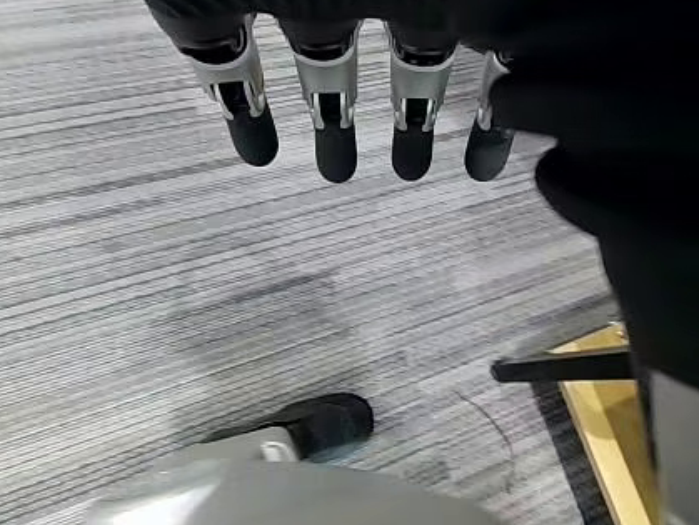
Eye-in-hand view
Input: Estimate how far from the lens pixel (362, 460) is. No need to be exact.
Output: Close to 608 millimetres.
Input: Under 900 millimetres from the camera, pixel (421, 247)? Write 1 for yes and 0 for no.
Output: 1
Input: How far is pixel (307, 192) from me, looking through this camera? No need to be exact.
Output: Approximately 697 millimetres.
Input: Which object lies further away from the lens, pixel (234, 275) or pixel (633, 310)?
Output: Pixel (234, 275) is more distant.
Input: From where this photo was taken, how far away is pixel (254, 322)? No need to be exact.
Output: It's about 629 millimetres away.
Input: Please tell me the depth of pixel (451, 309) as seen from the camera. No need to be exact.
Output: 691 millimetres or so.
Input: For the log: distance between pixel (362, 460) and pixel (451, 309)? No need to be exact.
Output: They're about 225 millimetres apart.
